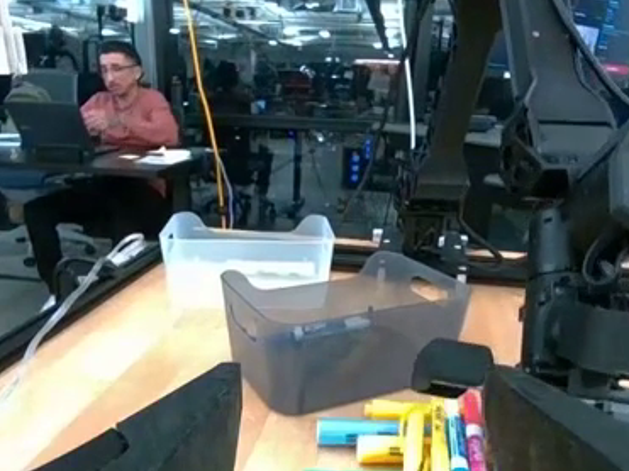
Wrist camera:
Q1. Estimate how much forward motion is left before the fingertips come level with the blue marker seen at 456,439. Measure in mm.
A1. 210 millimetres

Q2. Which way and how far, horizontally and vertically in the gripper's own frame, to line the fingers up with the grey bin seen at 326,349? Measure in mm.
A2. 1 millimetre to the left; 127 millimetres down

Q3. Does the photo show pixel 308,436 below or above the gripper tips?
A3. below

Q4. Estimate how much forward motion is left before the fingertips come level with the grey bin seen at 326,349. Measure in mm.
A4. 277 millimetres

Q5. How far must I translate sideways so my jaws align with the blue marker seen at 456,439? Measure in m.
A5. 0.084 metres to the right

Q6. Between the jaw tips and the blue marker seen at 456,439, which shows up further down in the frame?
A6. the blue marker seen at 456,439

